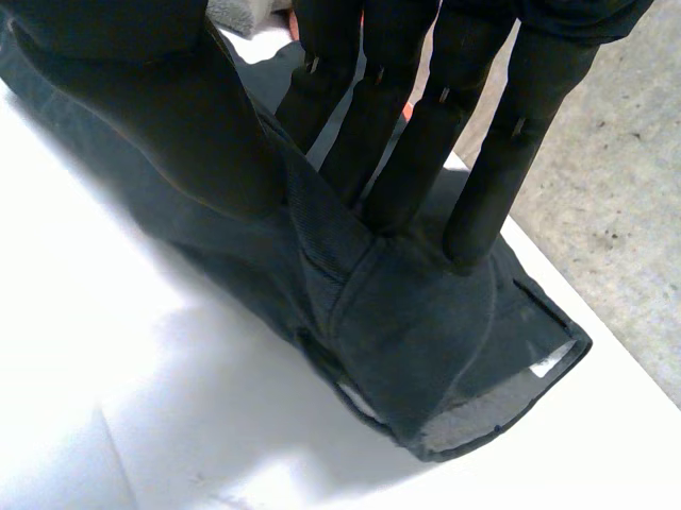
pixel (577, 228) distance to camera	52.4 centimeters
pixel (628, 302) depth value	49.7 centimeters
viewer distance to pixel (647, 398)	43.1 centimeters
